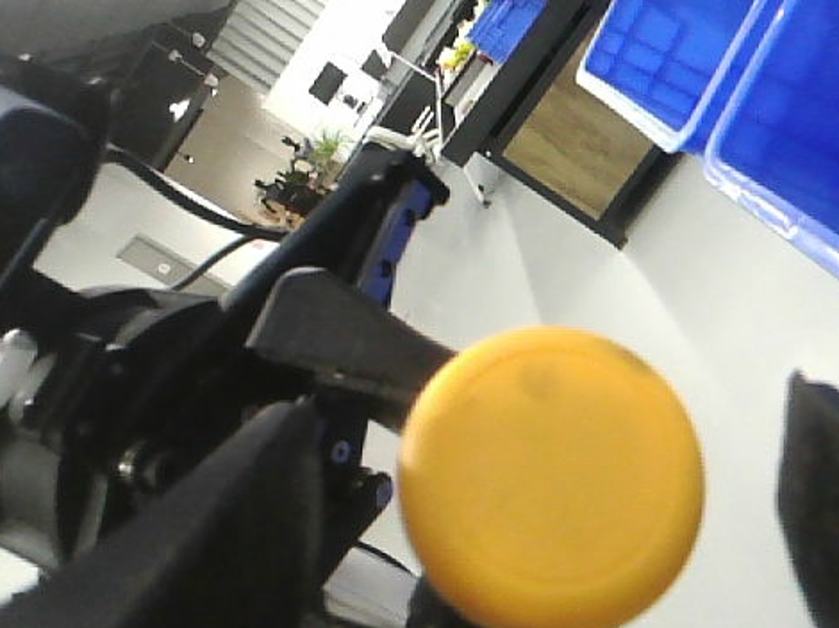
| the yellow button near <550, 473> distance from lens | 0.105 metres. |
